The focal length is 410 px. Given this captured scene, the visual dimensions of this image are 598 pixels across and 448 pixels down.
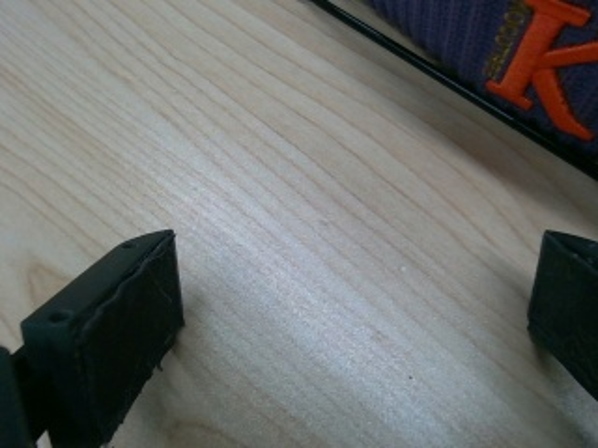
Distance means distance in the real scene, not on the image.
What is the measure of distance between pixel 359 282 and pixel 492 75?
7.0cm

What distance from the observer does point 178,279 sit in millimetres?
86

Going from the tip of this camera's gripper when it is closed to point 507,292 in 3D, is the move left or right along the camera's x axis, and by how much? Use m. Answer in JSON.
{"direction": "right", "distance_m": 0.037}

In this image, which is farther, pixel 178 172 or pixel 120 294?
pixel 178 172

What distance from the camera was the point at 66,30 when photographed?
154mm

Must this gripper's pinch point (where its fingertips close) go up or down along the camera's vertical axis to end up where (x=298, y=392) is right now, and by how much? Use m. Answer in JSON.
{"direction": "down", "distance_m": 0.031}

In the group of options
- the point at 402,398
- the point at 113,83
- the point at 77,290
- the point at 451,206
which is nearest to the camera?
the point at 77,290

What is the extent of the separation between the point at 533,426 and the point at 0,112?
17.4cm

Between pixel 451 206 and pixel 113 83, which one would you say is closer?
pixel 451 206

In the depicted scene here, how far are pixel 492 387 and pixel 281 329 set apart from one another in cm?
5.0

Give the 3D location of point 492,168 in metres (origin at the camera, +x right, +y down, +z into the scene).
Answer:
(0.057, -0.016, 0.116)

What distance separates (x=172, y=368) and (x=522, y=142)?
0.116 metres

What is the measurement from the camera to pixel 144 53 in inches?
5.76

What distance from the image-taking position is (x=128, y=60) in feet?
0.476

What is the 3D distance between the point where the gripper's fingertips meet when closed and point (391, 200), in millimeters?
17

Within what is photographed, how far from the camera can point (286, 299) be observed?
10.1 cm

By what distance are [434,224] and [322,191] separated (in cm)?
3.2

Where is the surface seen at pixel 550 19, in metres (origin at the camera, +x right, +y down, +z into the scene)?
(0.056, -0.045, 0.086)

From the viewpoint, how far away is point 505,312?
0.314ft

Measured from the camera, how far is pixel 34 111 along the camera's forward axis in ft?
0.444

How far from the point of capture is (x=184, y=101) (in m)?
0.134

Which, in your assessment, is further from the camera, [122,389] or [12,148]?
[12,148]

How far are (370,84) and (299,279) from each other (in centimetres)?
7.2

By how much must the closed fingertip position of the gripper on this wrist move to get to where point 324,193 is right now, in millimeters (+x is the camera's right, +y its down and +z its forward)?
(-8, -15, 3)

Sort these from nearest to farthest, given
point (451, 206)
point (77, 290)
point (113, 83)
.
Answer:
1. point (77, 290)
2. point (451, 206)
3. point (113, 83)

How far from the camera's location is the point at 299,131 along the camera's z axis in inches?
4.95

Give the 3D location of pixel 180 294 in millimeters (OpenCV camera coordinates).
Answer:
(-28, 17, 99)
